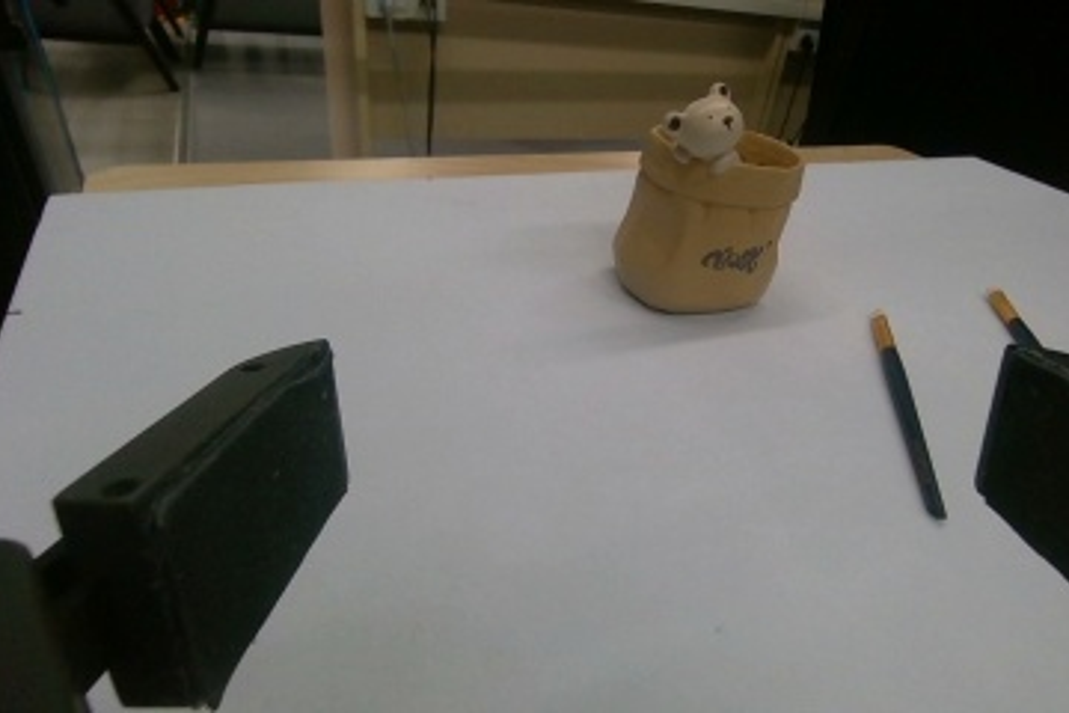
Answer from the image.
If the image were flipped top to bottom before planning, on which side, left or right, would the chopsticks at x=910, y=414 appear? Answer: right
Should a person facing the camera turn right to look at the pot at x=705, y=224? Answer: no
